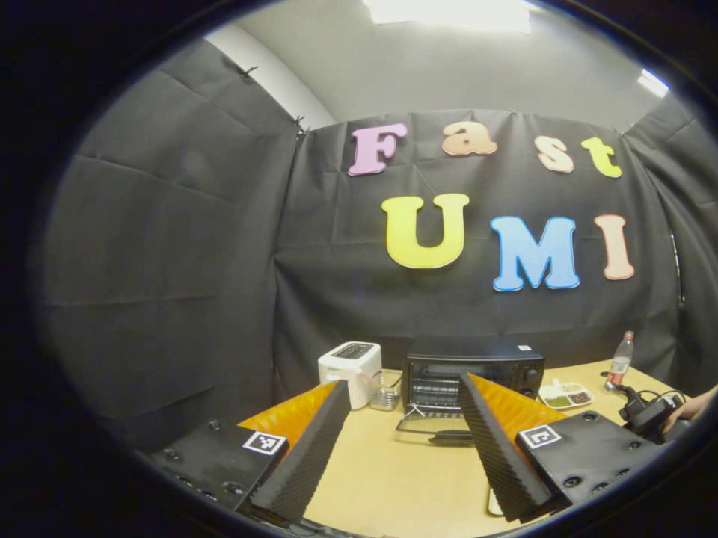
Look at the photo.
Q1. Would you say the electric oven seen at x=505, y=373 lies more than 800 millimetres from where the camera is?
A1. nope

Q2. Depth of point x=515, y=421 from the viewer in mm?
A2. approx. 67 millimetres

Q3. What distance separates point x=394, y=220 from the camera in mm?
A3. approx. 949 millimetres

